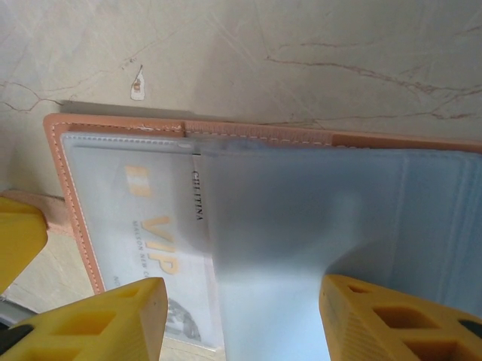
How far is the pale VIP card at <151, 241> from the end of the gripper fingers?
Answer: 4.1 cm
